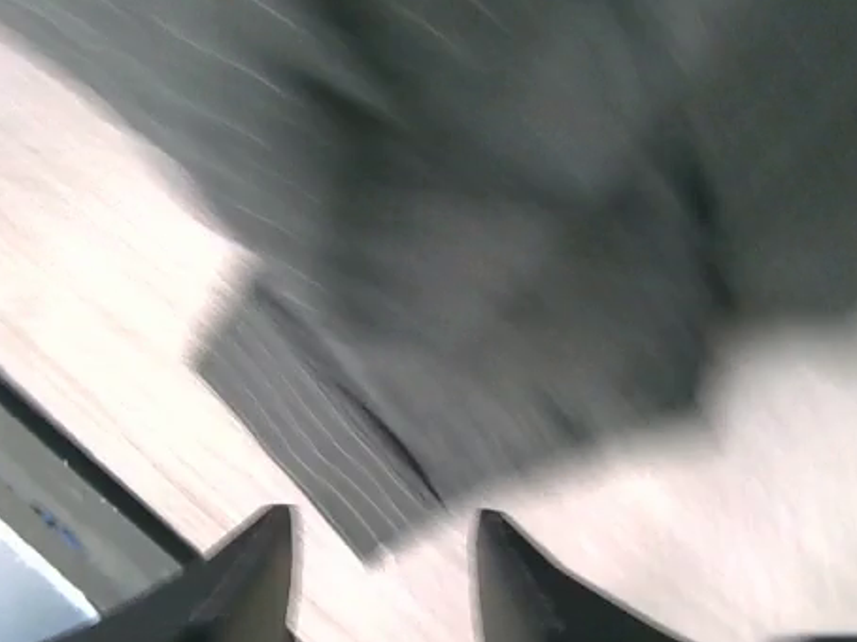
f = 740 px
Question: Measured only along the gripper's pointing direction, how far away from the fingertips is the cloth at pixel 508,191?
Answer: The cloth at pixel 508,191 is 8.2 cm ahead.

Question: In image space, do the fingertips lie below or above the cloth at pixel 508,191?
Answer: The fingertips appear below the cloth at pixel 508,191 in the picture.

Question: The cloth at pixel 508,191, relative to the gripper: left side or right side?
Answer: Should be right.

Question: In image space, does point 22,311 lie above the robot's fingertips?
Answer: Yes.

